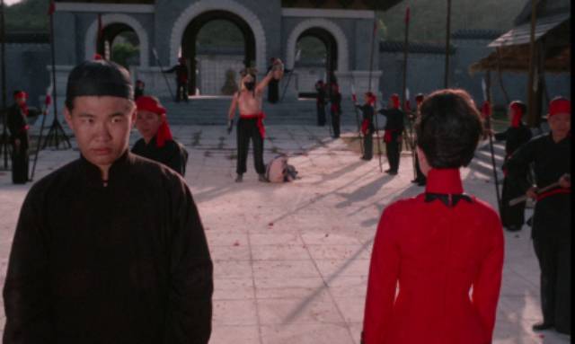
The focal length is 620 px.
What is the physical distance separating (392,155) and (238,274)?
6313 millimetres

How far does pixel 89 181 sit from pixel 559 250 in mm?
3323

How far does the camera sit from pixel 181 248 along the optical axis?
1.96 metres

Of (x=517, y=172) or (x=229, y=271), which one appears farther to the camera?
(x=229, y=271)

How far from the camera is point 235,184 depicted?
991cm

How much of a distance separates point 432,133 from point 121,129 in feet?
3.33

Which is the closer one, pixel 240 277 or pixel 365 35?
pixel 240 277

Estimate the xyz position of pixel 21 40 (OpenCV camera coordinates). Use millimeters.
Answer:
(-11567, -5696, 26859)

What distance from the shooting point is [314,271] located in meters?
5.43

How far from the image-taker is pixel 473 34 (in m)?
30.7

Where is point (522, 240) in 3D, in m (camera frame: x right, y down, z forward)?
(2.59, 0.75, 6.82)

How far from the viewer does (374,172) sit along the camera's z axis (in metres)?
11.6

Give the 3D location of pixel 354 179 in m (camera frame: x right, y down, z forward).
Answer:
(1.16, 0.12, 10.70)

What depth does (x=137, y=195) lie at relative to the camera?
193cm

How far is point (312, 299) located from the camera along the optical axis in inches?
185

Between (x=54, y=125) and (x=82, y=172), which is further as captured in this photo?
(x=54, y=125)

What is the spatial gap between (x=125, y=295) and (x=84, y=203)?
32 cm

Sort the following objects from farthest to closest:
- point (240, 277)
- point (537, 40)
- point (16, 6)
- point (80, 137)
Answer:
point (16, 6) > point (537, 40) > point (240, 277) > point (80, 137)

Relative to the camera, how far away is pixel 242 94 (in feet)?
31.9

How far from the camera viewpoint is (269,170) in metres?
10.0

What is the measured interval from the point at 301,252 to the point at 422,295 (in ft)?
12.8

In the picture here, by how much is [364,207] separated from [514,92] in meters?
24.5

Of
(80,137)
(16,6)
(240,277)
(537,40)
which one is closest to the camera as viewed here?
(80,137)
